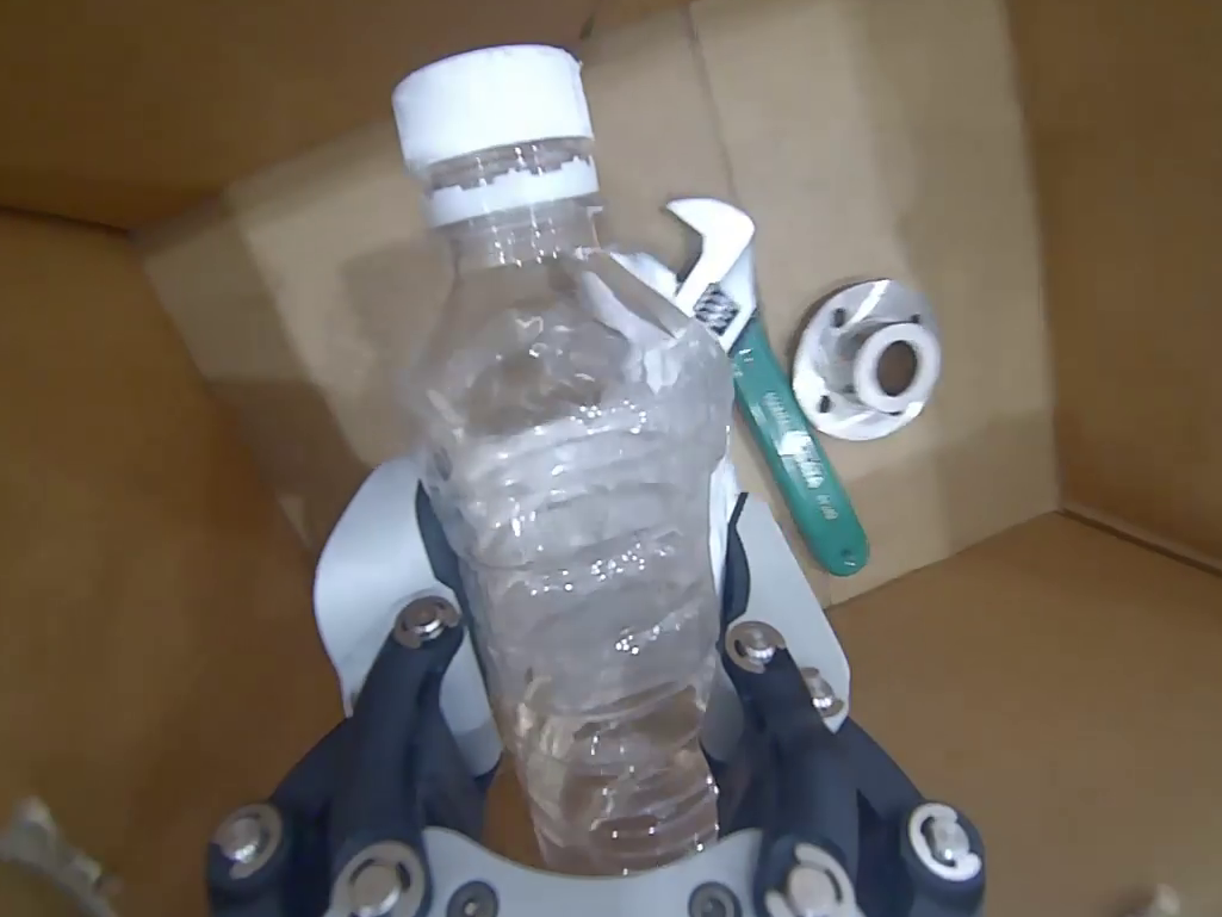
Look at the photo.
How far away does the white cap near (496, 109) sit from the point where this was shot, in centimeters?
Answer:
8.0 cm.
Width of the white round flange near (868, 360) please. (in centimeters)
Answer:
5.2 cm.
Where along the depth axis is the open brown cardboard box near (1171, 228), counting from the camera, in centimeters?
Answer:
15.8 cm.
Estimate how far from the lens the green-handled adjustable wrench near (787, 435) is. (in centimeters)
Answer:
20.7 cm.
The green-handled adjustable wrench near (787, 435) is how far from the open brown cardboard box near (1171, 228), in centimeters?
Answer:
13.0 cm.
